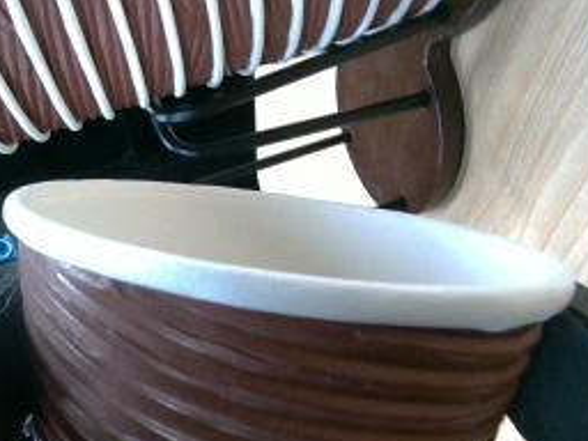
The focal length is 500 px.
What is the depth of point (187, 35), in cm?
15.8
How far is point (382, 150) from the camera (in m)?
0.27
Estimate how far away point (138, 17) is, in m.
0.15
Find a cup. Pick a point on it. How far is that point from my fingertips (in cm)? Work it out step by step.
Where the fingertips would meet: at (260, 283), depth ≈ 11.2 cm
Cup: at (276, 368), depth ≈ 5.2 cm
Ahead = object depth - fingertip depth = 5.2 - 11.2 = -6.0 cm
Right of the fingertips ≈ -0.3 cm
Down from the fingertips ≈ 0.5 cm
Distance = √(ahead² + right² + down²) = √((-6.0)² + (-0.3)² + 0.5²) = 6.0 cm
